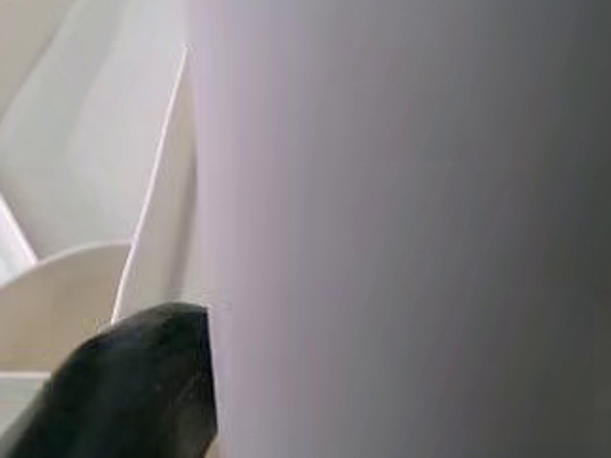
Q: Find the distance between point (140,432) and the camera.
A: 6.6 cm
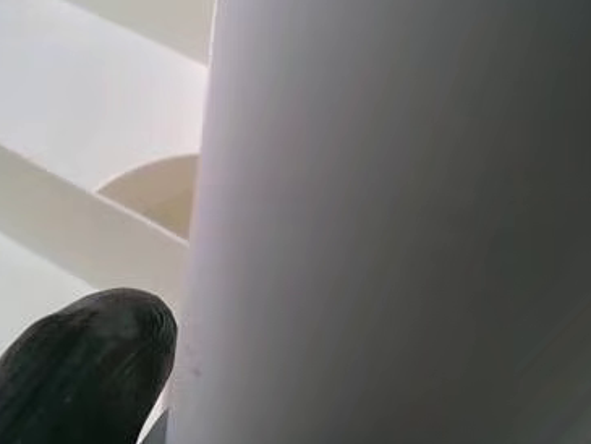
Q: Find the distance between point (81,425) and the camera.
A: 6.4 cm
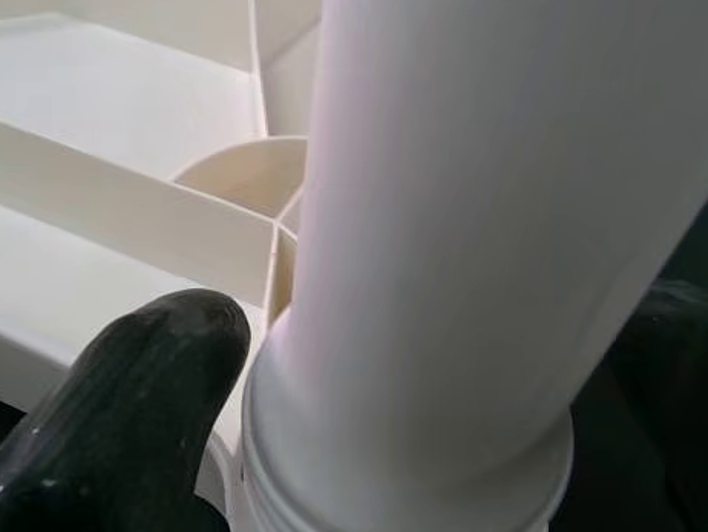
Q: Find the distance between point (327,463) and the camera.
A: 7.0 cm
